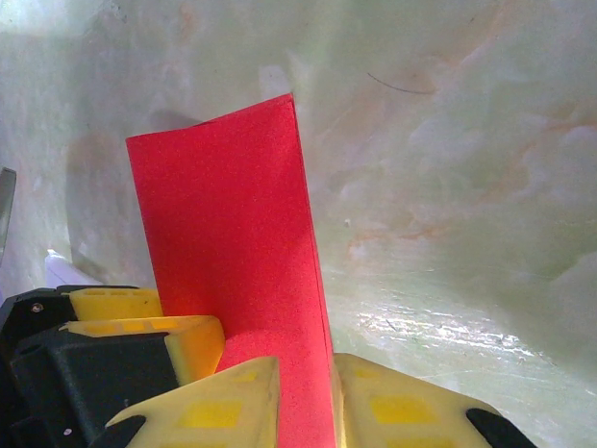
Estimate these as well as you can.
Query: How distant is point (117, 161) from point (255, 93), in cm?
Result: 12.2 centimetres
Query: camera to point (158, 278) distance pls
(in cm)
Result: 18.4 centimetres
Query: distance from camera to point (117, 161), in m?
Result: 0.220 metres
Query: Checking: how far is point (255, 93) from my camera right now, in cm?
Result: 14.0 centimetres
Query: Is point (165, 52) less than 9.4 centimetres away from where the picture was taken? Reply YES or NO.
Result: NO
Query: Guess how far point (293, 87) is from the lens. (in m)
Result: 0.128 metres
